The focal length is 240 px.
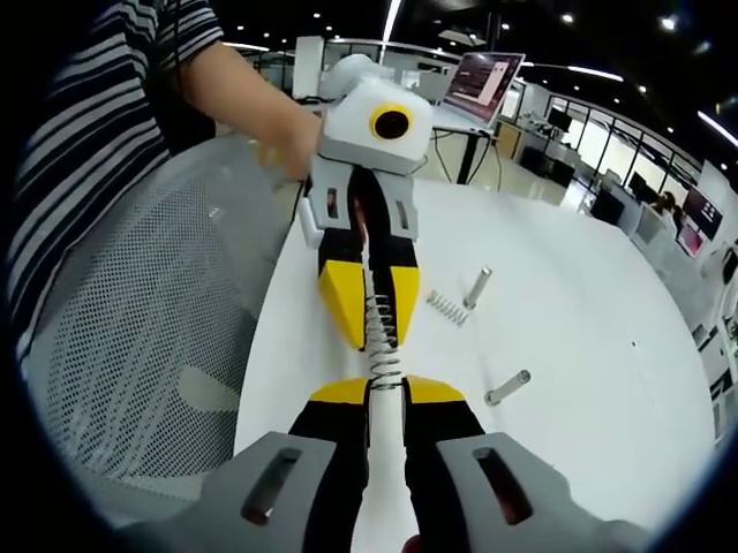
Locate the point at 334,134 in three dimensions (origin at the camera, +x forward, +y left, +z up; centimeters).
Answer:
(14.0, 2.8, 9.1)

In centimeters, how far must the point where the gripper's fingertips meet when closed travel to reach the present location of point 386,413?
8.2

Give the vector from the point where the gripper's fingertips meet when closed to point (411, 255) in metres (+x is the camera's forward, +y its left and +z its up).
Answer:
(0.029, -0.017, 0.073)

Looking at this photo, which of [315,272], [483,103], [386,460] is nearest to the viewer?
[386,460]

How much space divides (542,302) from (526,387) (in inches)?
5.92

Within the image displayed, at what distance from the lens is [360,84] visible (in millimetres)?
121

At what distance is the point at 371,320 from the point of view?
0.136m

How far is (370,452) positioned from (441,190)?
0.516m

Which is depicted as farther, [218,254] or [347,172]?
[218,254]

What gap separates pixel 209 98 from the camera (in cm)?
18.2

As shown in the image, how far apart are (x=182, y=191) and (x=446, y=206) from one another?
447mm

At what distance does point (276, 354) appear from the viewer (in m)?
0.209

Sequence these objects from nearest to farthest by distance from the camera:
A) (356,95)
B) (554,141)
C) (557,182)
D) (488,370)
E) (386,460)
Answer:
(356,95), (386,460), (488,370), (554,141), (557,182)

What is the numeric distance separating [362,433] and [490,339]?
0.747ft

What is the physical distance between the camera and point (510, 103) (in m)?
4.023

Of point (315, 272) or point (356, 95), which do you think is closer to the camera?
point (356, 95)

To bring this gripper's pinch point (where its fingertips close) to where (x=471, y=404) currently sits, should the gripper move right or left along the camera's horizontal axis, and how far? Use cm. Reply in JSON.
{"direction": "right", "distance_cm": 8.2}

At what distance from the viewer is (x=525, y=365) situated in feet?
0.735

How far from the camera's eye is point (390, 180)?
0.176 meters

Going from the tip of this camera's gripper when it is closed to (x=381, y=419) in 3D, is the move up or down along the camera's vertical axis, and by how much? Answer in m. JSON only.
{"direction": "down", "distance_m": 0.062}

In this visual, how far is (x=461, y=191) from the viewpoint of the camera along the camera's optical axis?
1.779 ft

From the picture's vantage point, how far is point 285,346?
21.7 cm

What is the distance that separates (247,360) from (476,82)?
82.8cm

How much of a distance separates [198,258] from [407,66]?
5744mm

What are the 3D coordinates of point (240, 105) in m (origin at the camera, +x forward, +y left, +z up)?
(0.194, 0.155, 0.188)

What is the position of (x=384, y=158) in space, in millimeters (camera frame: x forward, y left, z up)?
(162, -4, 82)
